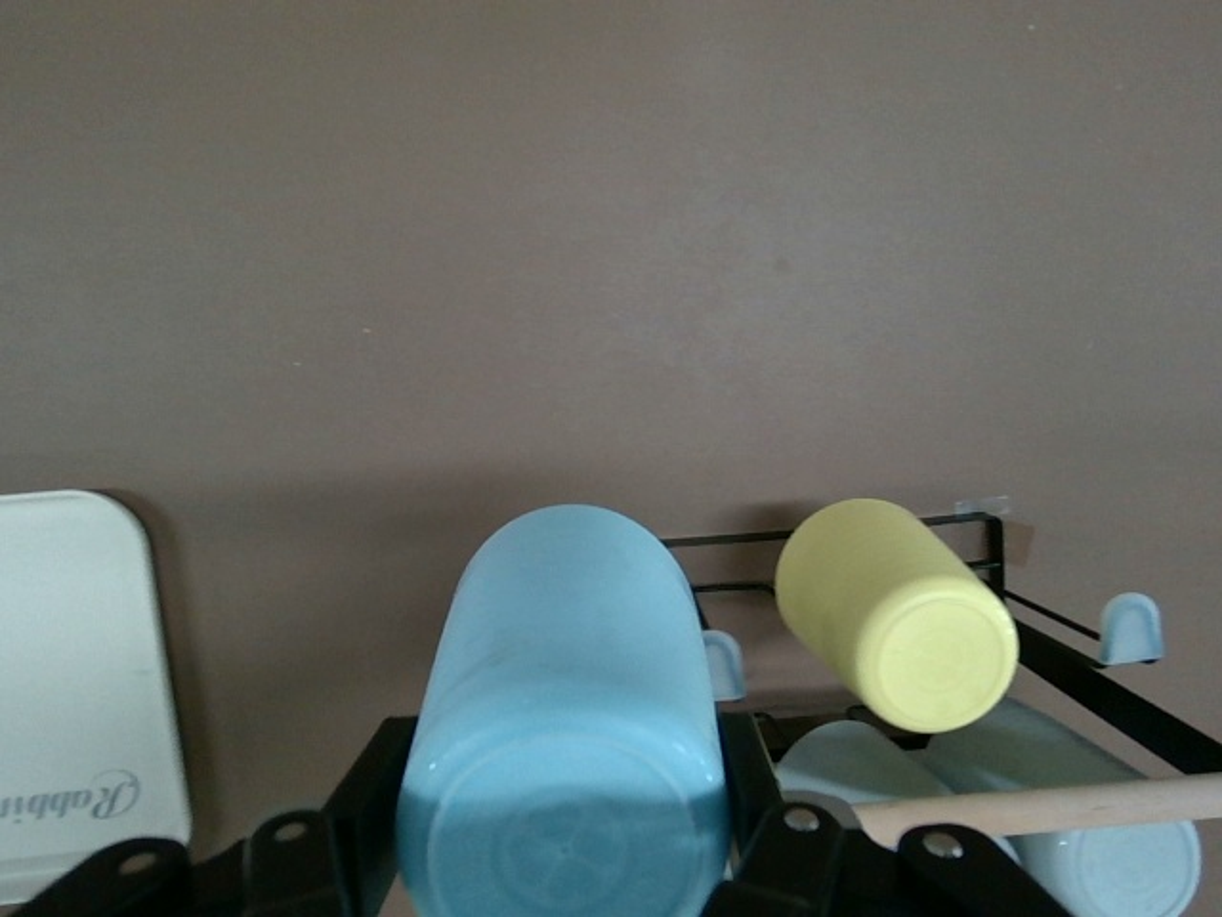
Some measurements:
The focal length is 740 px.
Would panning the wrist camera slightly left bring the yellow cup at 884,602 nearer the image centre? no
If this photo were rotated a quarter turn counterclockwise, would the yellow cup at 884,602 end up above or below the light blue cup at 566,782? above
